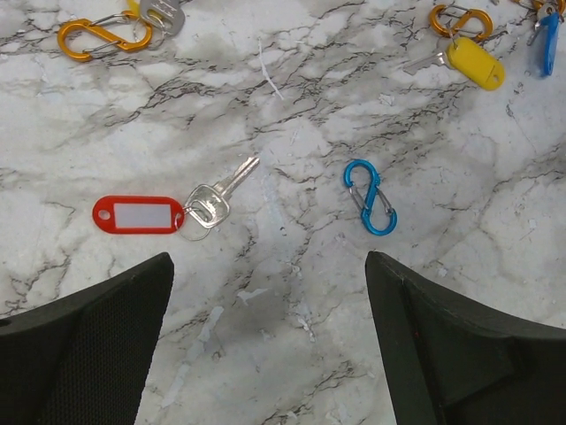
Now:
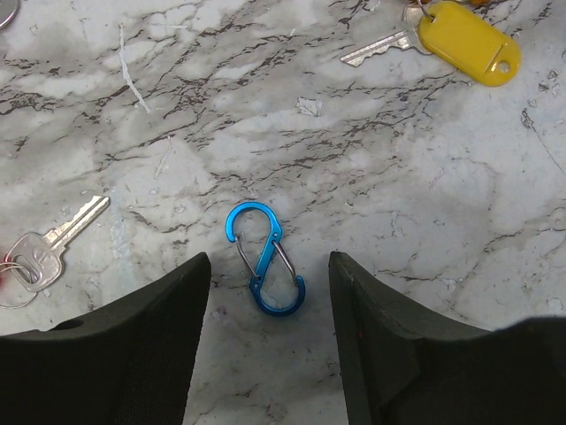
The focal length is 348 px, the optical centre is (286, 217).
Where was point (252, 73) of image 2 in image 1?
[349, 76]
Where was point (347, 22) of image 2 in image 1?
[405, 46]
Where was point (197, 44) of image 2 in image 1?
[312, 54]
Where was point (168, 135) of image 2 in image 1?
[297, 116]
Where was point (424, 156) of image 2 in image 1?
[456, 132]
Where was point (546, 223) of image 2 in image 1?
[524, 173]
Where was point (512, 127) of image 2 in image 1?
[502, 115]
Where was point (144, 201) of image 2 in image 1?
[284, 161]
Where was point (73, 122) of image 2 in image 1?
[229, 105]
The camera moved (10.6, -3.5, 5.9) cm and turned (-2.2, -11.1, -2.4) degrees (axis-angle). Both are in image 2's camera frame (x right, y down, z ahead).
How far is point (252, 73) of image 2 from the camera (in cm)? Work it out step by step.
In image 1: (349, 76)
Lens distortion: small
With the camera's turn undone = (349, 76) rotated by (2.2, 11.1, 2.4) degrees = (431, 56)
Parallax in x = 431 - 252 = 179 px
Pixels from centre = 431 - 286 = 145 px
Depth = (focal length × move right - pixels from centre × move ahead) / parallax = (348 × 10.6 - 145 × 5.9) / 179 = (3688.8 - 855.5) / 179 = 2833.3 / 179 = 15.8 cm
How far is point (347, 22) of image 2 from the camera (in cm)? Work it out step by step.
In image 1: (405, 46)
Lens distortion: small
With the camera's turn undone = (405, 46) rotated by (2.2, 11.1, 2.4) degrees = (499, 19)
Parallax in x = 499 - 347 = 152 px
Pixels from centre = 499 - 286 = 213 px
Depth = (focal length × move right - pixels from centre × move ahead) / parallax = (348 × 10.6 - 213 × 5.9) / 152 = (3688.8 - 1256.7) / 152 = 2432.1 / 152 = 16.0 cm
